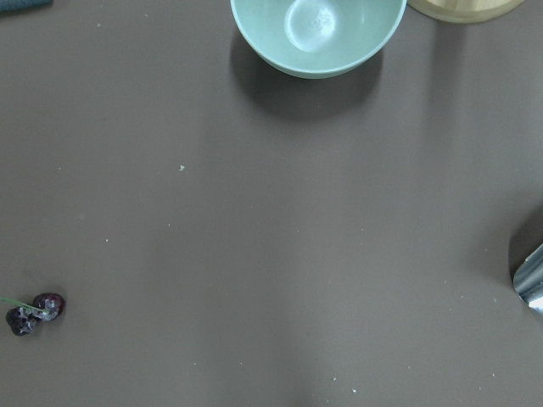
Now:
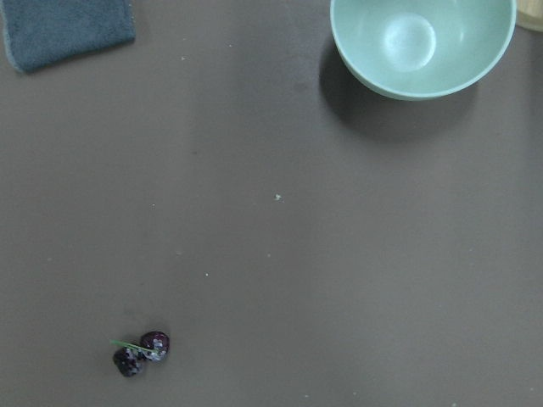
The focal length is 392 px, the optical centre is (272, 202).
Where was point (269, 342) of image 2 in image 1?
[163, 310]
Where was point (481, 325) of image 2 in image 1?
[367, 303]
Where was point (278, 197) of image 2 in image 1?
[183, 168]
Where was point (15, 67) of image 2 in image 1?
out of view
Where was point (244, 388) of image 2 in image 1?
[136, 354]
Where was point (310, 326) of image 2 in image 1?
[204, 296]
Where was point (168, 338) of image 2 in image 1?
[63, 300]
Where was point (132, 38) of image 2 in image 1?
[49, 2]
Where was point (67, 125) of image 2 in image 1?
out of view
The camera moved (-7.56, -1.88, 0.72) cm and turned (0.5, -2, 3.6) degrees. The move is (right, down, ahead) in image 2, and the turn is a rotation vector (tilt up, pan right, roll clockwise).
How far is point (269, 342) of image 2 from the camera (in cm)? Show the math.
Same point in image 1: (163, 310)
Lens distortion: small
Without the rotation = (163, 310) rotated by (-0.5, 2, -3.6) degrees = (184, 319)
Parallax in x = 184 - 269 = -85 px
Pixels from centre = 184 - 272 = -88 px
Depth = (focal length * move right - pixels from centre * move ahead) / parallax = (392 * (-7.56) - (-88) * 0.72) / (-85) = (-2963.52 - (-63.36)) / (-85) = -2900.16 / (-85) = 34.1 cm
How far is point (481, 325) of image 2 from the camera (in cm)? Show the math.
Same point in image 1: (367, 303)
Lens distortion: small
Without the rotation = (367, 303) rotated by (-0.5, 2, -3.6) degrees = (388, 301)
Parallax in x = 388 - 481 = -93 px
Pixels from centre = 388 - 272 = 116 px
Depth = (focal length * move right - pixels from centre * move ahead) / parallax = (392 * (-7.56) - 116 * 0.72) / (-93) = (-2963.52 - 83.52) / (-93) = -3047.04 / (-93) = 32.8 cm
